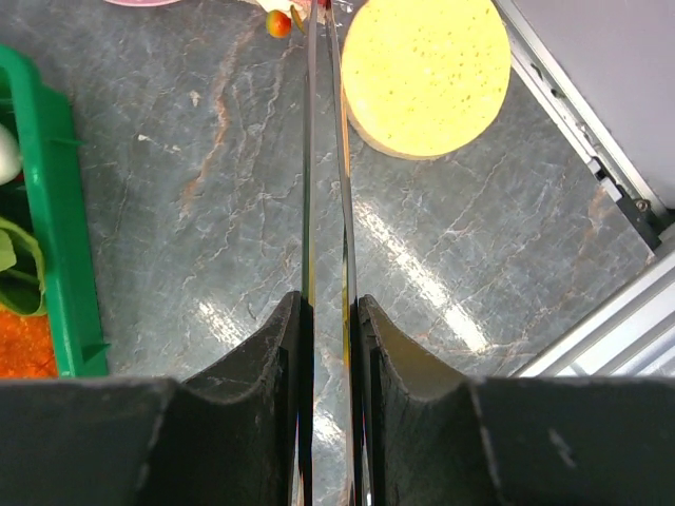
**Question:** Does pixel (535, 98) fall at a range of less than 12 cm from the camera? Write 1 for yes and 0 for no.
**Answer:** 0

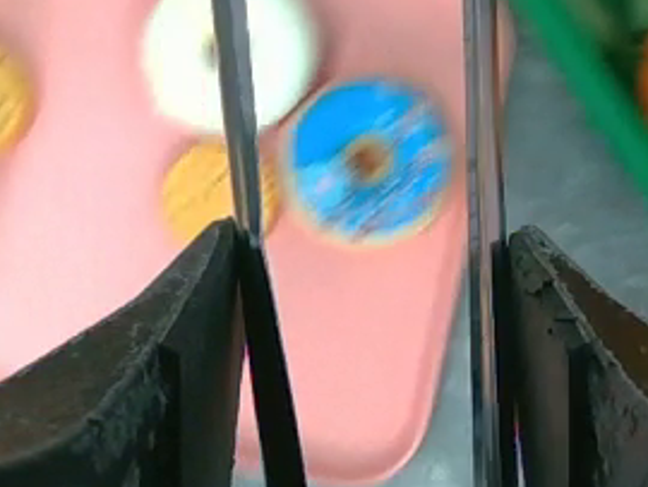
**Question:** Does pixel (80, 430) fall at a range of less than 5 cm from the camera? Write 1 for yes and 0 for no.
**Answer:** 0

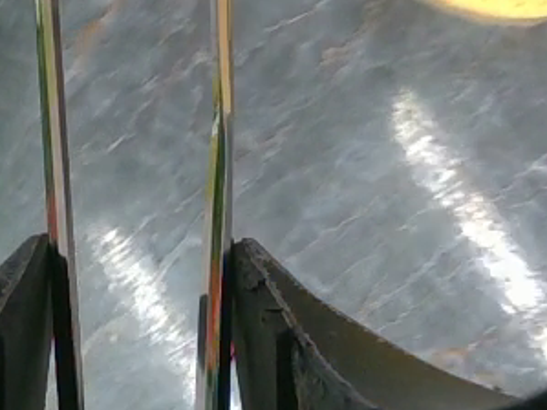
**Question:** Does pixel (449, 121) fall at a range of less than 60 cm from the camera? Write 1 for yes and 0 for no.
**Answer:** 1

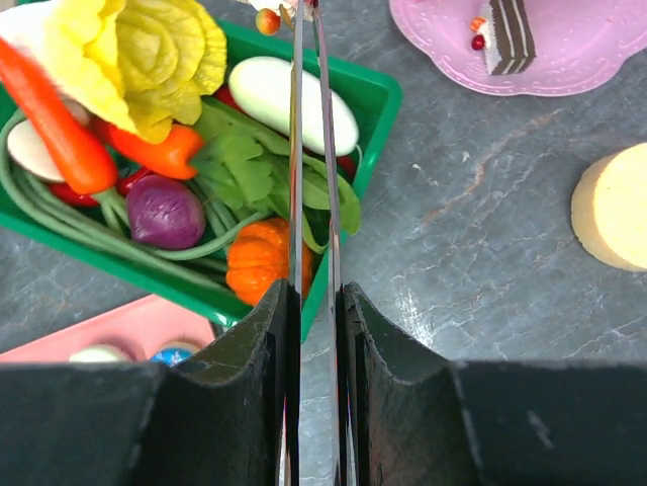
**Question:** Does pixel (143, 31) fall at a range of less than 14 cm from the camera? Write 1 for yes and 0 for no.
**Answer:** 0

